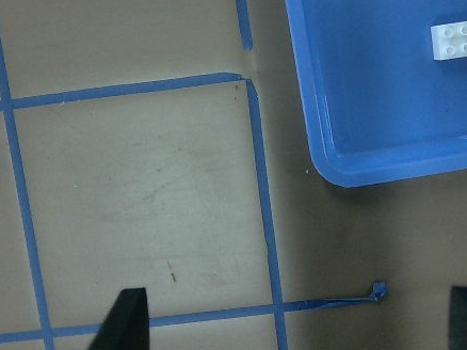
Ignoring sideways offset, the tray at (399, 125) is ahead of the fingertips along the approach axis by 323 mm.
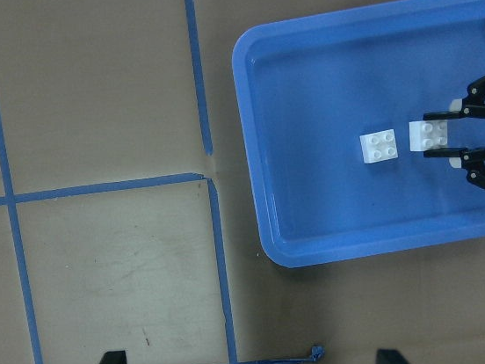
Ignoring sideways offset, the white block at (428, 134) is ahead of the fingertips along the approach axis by 283 mm.
